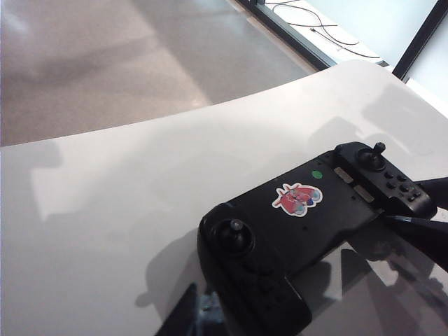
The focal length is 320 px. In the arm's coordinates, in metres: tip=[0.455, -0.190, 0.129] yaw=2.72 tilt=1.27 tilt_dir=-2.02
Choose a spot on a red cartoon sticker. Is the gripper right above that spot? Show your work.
Red cartoon sticker: pixel (297, 199)
Going straight down, the gripper lands: below the picture
Offset right in the picture ≈ 0.081 m
Offset up in the picture ≈ 0.138 m
Picture right, in the arm's axes = (cos(yaw), sin(yaw)) = (cos(2.72), sin(2.72)) = (-0.912, 0.409)
Picture up, in the arm's axes = (-sin(yaw), cos(yaw)) = (-0.409, -0.912)
Move = offset right · picture right + offset up · picture up = 0.081 · (-0.912, 0.409) + 0.138 · (-0.409, -0.912) = (-0.130, -0.093) m
New position = tip + move = (0.455, -0.190) + (-0.130, -0.093) = (0.325, -0.283) m
Length of the move = √((-0.130)² + (-0.093)²) = 0.160 m
Lined up (within 0.02 m)? 0.160 ≥ 0.02, so no
